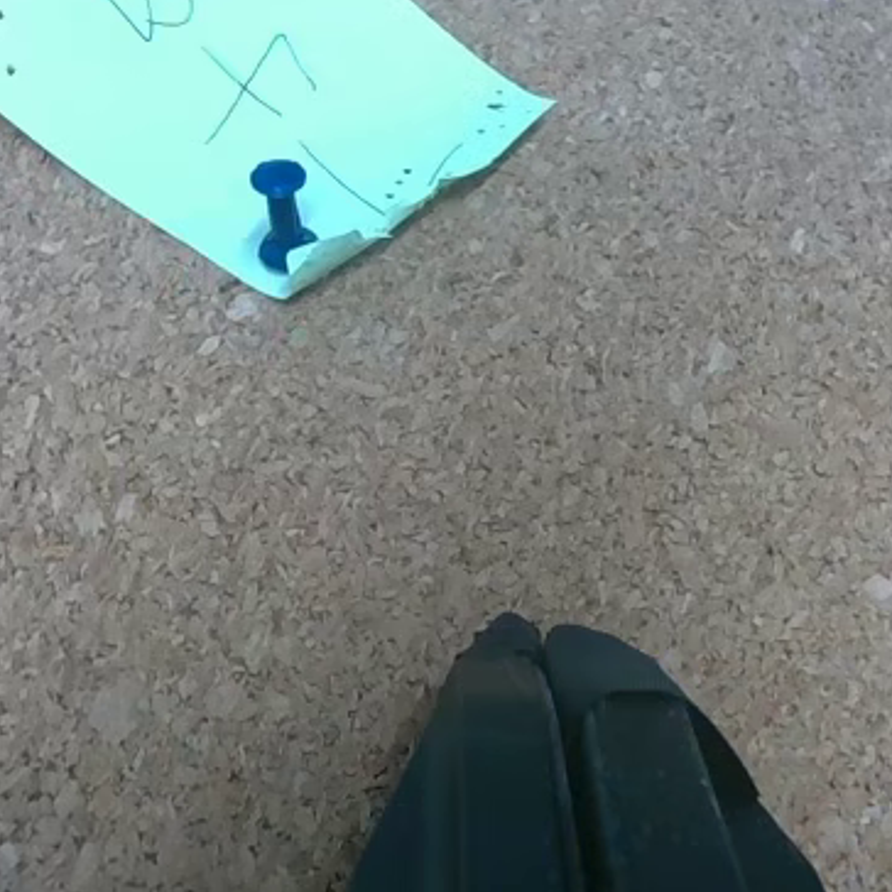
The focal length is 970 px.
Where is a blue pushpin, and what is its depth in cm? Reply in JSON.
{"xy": [280, 177], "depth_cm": 11.7}
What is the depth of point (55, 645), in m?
0.103
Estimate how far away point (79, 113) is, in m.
0.134
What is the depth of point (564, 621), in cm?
10.9
